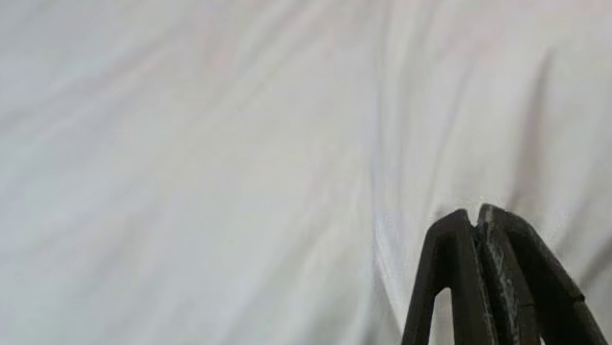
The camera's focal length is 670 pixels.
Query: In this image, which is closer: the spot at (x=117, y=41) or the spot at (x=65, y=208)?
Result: the spot at (x=65, y=208)
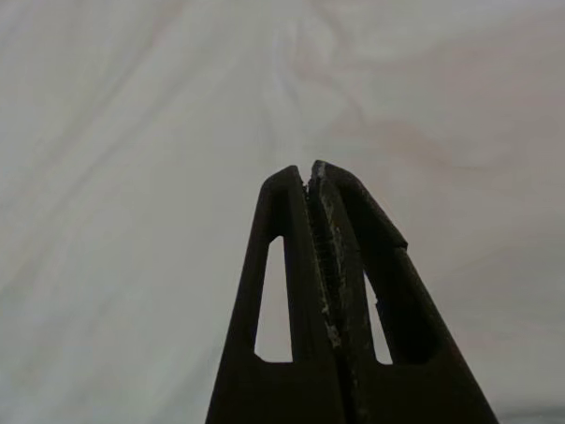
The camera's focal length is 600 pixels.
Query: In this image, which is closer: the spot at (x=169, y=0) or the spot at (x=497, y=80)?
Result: the spot at (x=497, y=80)
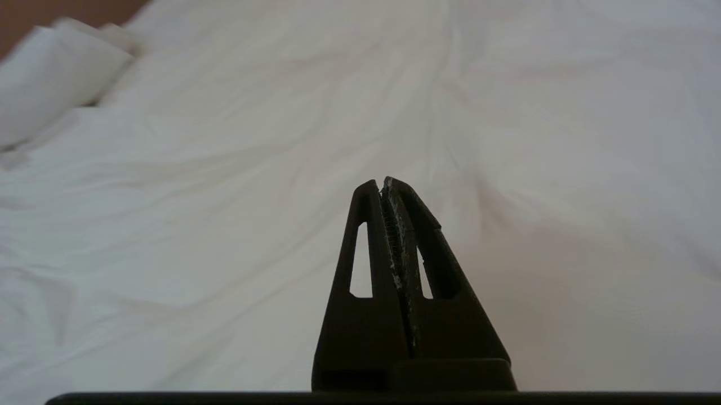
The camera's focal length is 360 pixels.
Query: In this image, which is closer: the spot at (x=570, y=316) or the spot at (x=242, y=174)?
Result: the spot at (x=570, y=316)
